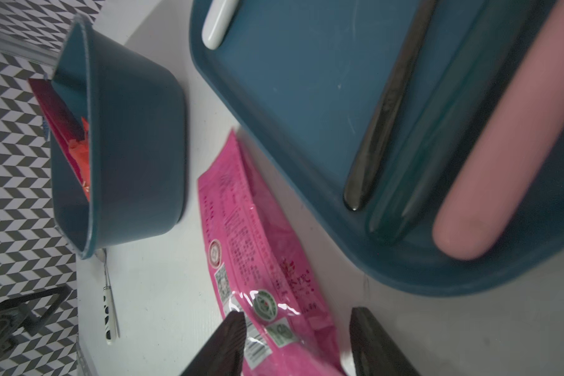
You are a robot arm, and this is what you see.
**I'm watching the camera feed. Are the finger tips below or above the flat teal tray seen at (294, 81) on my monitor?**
below

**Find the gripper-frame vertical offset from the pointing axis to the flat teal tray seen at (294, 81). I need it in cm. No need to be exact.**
9cm up

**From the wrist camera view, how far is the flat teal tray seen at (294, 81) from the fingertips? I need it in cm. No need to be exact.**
11cm

